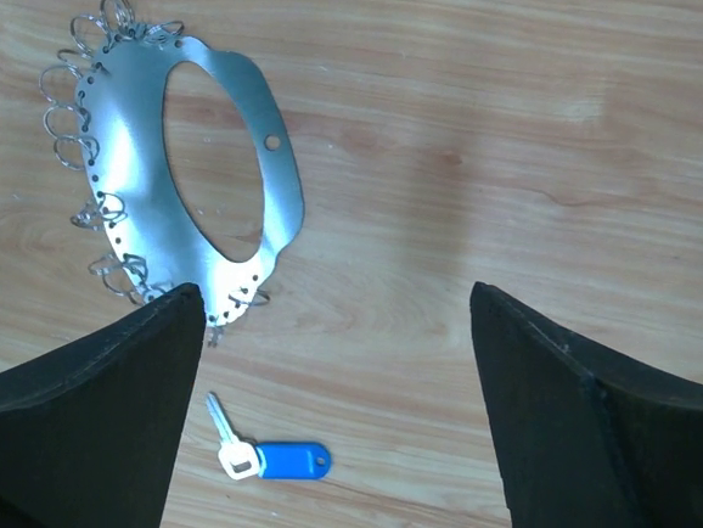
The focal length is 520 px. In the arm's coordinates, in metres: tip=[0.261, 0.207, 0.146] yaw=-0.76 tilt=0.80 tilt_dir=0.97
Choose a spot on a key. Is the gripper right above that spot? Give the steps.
Key: pixel (237, 454)
Spot straight below the gripper: (370, 245)
Gap right in the image: about -0.078 m
Gap up in the image: about -0.124 m
Image right, in the arm's axes = (cos(yaw), sin(yaw)) = (cos(-0.76), sin(-0.76)) = (0.725, -0.689)
Image up, in the arm's axes = (-sin(yaw), cos(yaw)) = (0.689, 0.725)
Move = gap right * image right + gap up * image up = -0.078 * (0.725, -0.689) + (-0.124) * (0.689, 0.725) = (-0.142, -0.036) m
Target = tip + move = (0.261, 0.207) + (-0.142, -0.036) = (0.119, 0.171) m
Length of the move = sqrt((-0.142)^2 + (-0.036)^2) = 0.146 m
Lined up (within 0.02 m)? 0.146 >= 0.02, so no
